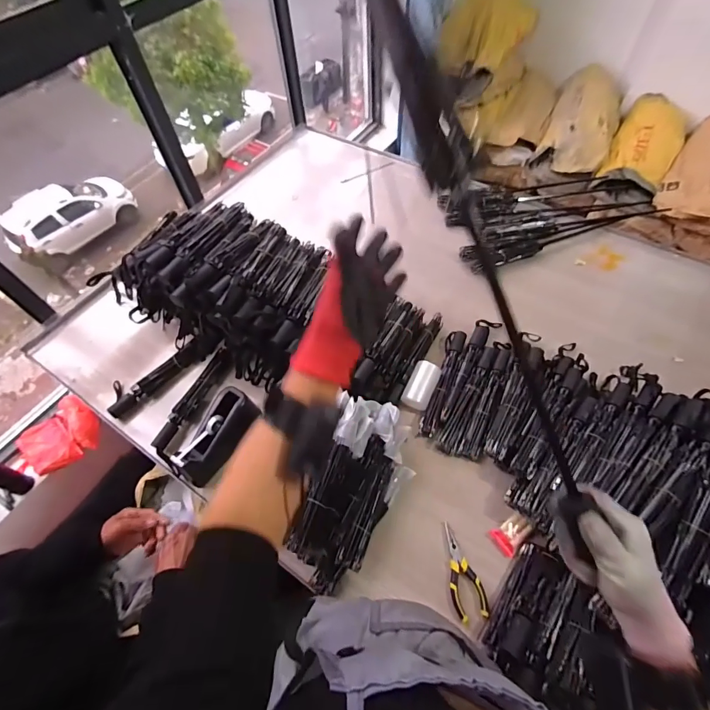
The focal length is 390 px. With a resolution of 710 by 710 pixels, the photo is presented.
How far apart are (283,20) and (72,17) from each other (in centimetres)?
75.1

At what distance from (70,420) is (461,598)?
132.8 cm

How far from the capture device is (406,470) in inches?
31.48

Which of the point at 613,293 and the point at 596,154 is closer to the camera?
the point at 613,293

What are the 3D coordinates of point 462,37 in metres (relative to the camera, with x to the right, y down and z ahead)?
(0.529, -1.563, 1.928)

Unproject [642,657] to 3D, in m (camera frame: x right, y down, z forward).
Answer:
(0.255, 0.269, 0.348)

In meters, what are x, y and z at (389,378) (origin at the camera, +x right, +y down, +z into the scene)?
(0.080, 0.053, 0.895)

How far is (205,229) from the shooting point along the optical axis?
896 mm

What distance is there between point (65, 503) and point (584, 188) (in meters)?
2.497

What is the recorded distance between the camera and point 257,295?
0.802 m

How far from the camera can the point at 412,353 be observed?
3.029 feet

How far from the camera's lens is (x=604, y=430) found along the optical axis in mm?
748

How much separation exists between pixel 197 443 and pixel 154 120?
103.2cm

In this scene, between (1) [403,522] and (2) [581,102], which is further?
(2) [581,102]

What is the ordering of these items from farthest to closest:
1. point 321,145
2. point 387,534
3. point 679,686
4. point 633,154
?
point 633,154
point 321,145
point 387,534
point 679,686

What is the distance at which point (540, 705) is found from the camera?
0.257 meters

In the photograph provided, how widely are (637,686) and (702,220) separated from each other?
2035mm

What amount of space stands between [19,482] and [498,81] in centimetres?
268.2

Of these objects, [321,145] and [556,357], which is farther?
[321,145]

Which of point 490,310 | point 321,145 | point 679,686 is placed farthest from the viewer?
point 321,145

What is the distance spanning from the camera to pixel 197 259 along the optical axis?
85.1cm

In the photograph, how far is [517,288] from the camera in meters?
1.067

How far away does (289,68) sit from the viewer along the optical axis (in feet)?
5.109
